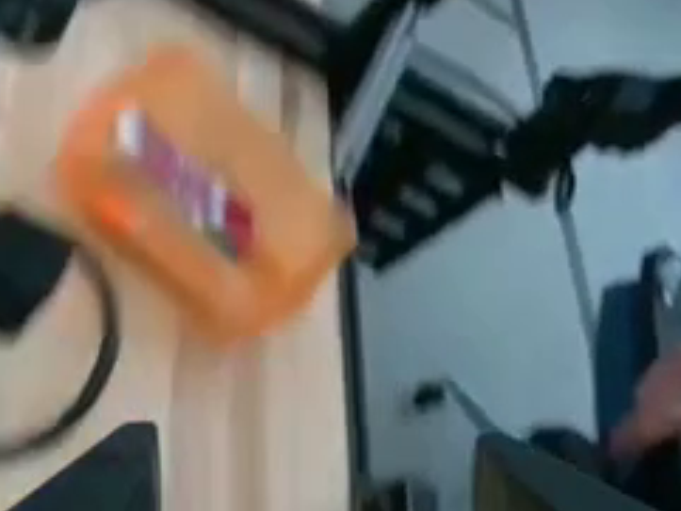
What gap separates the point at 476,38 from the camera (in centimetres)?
314.0

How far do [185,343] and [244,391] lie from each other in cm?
5.0

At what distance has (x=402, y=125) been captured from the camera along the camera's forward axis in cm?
89.1

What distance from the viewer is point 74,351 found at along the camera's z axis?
1.686 ft

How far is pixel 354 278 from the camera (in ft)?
2.377

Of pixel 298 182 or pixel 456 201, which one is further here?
pixel 456 201

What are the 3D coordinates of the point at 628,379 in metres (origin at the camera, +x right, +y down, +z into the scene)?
(0.474, 0.209, 1.569)

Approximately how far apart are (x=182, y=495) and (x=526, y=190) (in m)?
0.573

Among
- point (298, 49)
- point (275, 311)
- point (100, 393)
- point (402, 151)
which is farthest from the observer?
point (402, 151)

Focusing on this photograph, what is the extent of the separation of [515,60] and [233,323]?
2.831 meters

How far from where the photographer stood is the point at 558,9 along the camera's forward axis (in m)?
3.712

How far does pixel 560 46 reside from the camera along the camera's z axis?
355.4 cm

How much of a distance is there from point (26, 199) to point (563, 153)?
56.3cm

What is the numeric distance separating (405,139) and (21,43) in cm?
61.3

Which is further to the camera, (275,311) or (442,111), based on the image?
(442,111)

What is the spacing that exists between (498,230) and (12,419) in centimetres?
221.2

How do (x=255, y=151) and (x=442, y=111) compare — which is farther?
(x=442, y=111)

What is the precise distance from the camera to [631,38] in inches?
161.74

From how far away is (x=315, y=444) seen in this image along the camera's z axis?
60.4 cm

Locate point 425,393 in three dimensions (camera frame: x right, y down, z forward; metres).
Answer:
(0.179, 0.305, 2.022)

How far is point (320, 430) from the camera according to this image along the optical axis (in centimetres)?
61.2

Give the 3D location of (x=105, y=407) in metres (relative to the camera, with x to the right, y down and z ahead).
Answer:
(-0.135, 0.087, 0.509)

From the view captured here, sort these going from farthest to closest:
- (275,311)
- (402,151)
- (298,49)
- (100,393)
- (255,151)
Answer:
(402,151), (298,49), (255,151), (275,311), (100,393)
